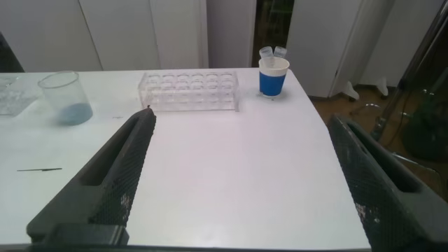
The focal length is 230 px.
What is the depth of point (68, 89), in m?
0.485
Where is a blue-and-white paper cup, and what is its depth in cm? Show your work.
Pixel: (274, 65)
Opposite edges: (274, 57), (274, 95)
Span in pixels = 95 - 57 = 38 px
True span: about 9.9 cm
Distance = focal length * true span / span in pixels = 230 * 9.9 / 38 = 59.9 cm
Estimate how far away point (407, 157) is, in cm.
130.8
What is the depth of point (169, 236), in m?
0.334
